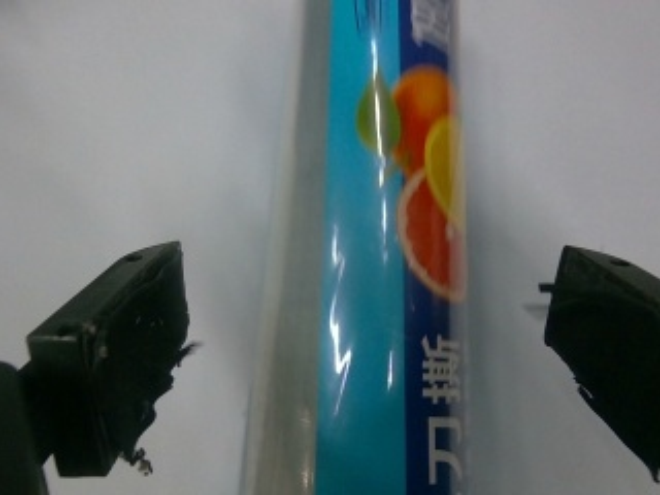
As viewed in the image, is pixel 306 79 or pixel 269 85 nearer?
pixel 306 79

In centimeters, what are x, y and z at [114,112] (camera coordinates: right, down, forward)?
(-8.8, -5.5, 18.1)

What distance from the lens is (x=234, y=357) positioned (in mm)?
158

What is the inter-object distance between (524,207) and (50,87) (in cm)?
20.0

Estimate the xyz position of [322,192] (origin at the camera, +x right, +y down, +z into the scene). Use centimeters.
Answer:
(-0.2, -1.4, 11.8)

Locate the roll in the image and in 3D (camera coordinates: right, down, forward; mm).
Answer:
(380, 207), at (13, -10, 113)

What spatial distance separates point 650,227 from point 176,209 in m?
0.185

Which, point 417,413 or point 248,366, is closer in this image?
point 417,413

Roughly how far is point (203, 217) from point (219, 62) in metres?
0.070

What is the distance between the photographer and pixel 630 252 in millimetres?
174

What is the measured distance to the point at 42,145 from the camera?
0.176m

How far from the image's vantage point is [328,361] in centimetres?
10.5

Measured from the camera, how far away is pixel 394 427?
9.9 centimetres

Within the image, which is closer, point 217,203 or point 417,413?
point 417,413

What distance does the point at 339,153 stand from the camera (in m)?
0.118

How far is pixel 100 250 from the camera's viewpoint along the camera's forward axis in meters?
0.166

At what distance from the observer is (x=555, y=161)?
0.183 meters

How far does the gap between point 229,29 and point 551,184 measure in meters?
0.150
